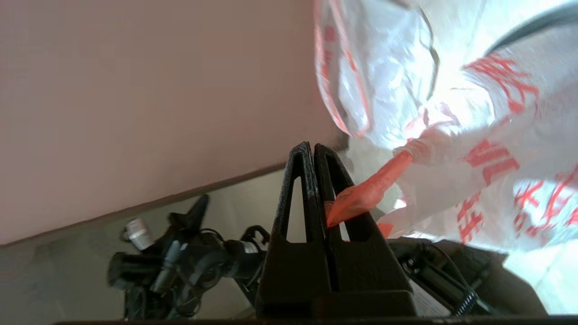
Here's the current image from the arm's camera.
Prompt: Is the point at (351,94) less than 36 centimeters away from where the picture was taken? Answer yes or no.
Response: no

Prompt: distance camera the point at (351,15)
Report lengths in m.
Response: ~0.708 meters

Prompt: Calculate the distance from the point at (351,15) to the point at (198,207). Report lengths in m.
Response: ~0.578 meters

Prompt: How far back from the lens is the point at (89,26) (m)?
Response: ~0.479 meters

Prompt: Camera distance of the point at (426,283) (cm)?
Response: ~60.4 centimeters

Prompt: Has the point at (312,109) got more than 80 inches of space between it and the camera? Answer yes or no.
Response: no

